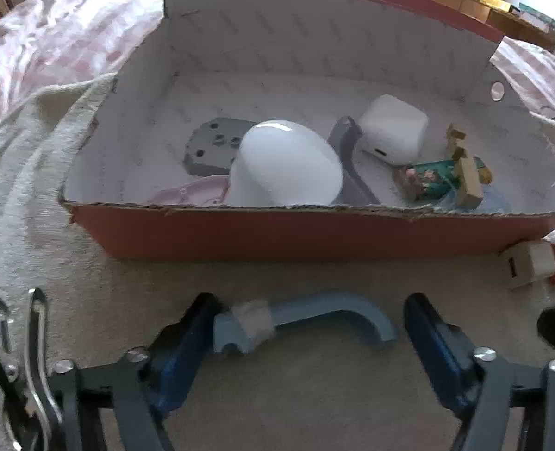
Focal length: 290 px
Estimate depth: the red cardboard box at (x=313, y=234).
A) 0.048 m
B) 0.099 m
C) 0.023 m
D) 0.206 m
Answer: B
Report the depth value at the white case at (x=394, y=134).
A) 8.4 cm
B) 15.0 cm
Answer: B
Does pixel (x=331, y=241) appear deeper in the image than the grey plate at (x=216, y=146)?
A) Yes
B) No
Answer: B
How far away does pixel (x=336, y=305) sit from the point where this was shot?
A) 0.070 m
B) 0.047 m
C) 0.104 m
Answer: C
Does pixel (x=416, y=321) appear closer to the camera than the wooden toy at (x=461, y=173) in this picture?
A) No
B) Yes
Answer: B
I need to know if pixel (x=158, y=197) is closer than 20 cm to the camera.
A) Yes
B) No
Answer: A
